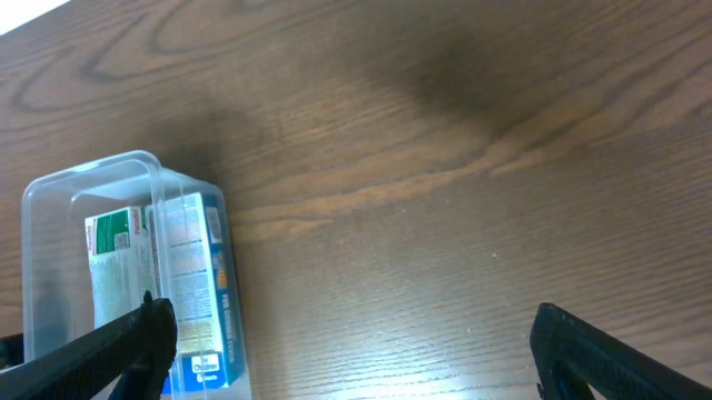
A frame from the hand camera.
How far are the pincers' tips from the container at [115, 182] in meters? 0.290m
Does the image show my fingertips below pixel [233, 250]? yes
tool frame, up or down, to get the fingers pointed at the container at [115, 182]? down
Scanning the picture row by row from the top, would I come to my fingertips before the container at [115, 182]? no
